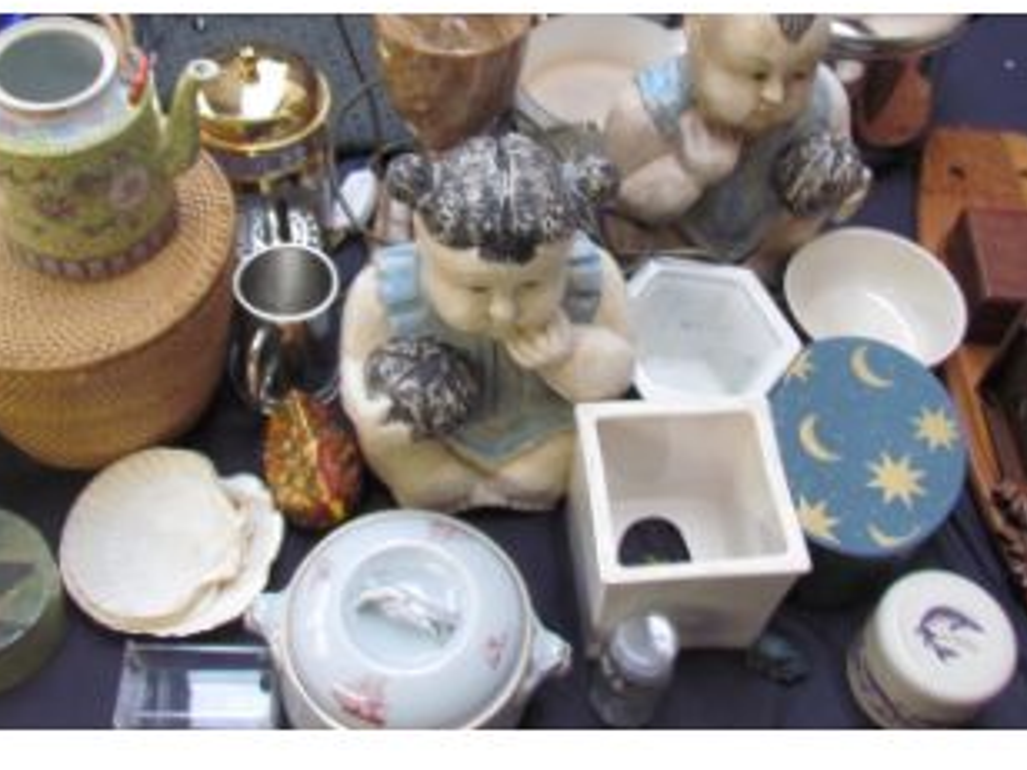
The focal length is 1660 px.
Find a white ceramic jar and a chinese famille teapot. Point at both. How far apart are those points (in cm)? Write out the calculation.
White ceramic jar: pixel (408, 628), depth: about 96.3 cm
Chinese famille teapot: pixel (78, 141), depth: about 96.8 cm
Difference in the image plane: about 34.3 cm
Depth difference = 96.8 - 96.3 = 0.5 cm
Straight-line distance = sqrt(difference in the image plane^2 + depth difference^2) = sqrt(34.3^2 + 0.5^2) = 34.3 cm
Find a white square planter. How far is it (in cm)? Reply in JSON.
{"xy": [691, 498], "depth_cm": 113.2}
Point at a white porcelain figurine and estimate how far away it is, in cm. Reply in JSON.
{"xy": [485, 328], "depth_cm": 98.6}
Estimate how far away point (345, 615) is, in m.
0.960
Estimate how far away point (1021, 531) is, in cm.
113.2
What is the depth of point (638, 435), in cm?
107.9
